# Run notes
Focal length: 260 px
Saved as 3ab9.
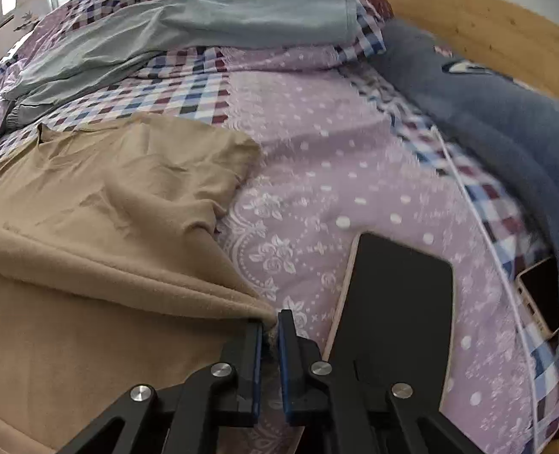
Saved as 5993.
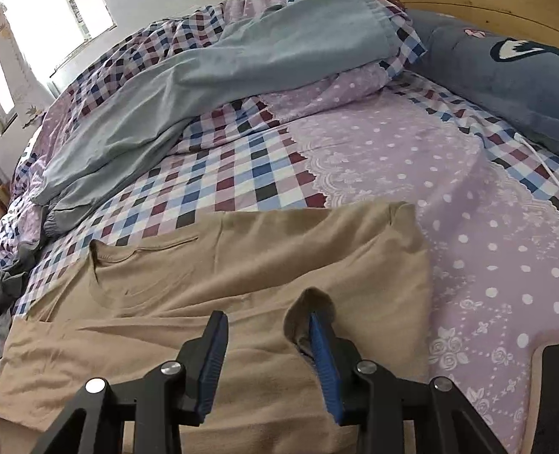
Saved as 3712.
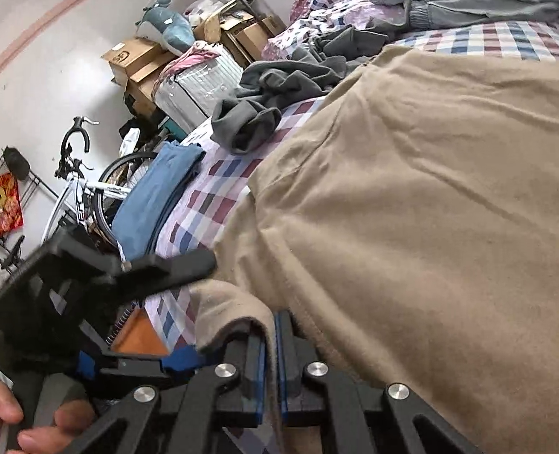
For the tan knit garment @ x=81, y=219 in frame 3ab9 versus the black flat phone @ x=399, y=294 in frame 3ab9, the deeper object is the tan knit garment.
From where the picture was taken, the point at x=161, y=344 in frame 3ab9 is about 115 millimeters away.
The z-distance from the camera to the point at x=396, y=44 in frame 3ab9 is 531 millimeters.
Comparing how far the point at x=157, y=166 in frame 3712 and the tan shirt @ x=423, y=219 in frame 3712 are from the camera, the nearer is the tan shirt @ x=423, y=219 in frame 3712.
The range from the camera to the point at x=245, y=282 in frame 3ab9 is 133 millimeters.
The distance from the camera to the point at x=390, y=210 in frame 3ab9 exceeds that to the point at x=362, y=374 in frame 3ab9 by 76 millimeters.
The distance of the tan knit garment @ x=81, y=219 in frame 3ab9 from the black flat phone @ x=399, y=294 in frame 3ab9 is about 236 millimeters.
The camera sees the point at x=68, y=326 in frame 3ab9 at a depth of 108 millimeters.
